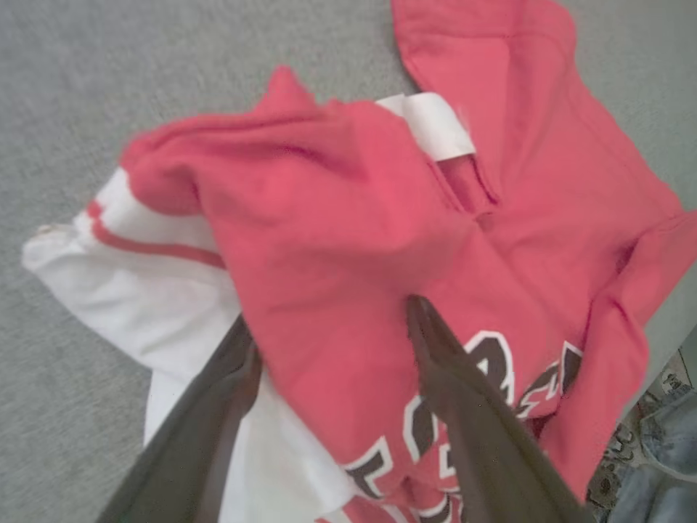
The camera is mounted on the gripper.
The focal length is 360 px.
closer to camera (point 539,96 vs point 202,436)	Point 202,436
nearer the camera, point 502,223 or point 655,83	Point 502,223
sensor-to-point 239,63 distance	12.9 centimetres
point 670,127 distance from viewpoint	25.4 centimetres
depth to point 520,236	17.2 centimetres
